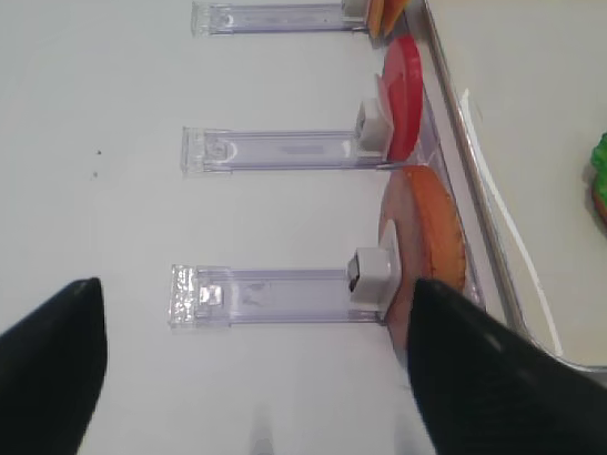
How far would my fingertips travel in a straight line to get to the tomato slice?
Answer: The gap is 26 cm.
